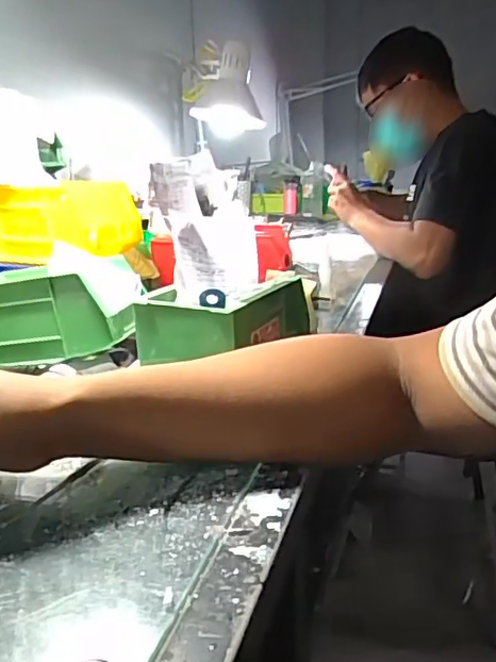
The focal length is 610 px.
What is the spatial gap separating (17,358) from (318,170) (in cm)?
139.0

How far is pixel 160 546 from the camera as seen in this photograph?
33.6 centimetres

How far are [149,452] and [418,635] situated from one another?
1042 mm

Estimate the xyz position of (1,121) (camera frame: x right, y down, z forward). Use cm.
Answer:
(-29.0, -24.6, 72.4)

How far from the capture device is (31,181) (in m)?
0.727

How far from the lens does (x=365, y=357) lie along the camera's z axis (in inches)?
17.31

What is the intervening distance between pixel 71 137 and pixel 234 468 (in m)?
1.128

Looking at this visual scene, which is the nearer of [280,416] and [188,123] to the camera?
[280,416]

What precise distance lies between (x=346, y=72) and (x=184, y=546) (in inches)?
100.81

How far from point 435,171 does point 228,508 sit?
0.901 m

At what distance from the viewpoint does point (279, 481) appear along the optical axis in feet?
1.322

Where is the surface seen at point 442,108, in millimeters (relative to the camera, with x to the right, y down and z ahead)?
(417, -478, 1314)

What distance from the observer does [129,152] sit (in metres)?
1.477

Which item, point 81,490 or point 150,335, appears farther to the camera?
point 150,335

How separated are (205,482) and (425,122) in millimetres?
1130

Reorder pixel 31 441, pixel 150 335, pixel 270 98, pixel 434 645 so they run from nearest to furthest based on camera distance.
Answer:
pixel 31 441 → pixel 150 335 → pixel 434 645 → pixel 270 98

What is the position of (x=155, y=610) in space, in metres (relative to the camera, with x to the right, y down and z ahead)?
(-0.045, 0.135, 0.292)

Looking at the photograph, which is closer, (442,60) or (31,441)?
(31,441)

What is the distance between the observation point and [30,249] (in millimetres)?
682

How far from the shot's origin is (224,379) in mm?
409

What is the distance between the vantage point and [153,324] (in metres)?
0.521

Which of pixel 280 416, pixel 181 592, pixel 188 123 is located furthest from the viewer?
pixel 188 123

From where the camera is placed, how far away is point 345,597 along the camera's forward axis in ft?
4.062
